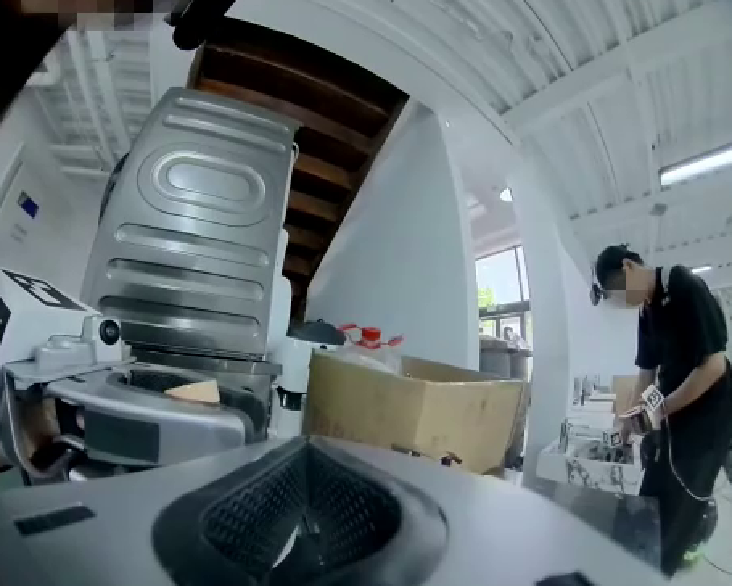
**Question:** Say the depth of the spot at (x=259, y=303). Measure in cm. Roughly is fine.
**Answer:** Estimated at 58 cm.

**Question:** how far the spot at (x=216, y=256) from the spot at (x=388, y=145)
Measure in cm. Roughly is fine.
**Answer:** That's roughly 147 cm.

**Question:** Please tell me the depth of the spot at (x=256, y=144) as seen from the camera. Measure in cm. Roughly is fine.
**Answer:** Estimated at 65 cm.

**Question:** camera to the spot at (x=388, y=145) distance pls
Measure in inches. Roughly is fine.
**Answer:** It's roughly 61 in from the lens.

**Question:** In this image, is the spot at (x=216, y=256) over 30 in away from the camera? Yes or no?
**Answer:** No.

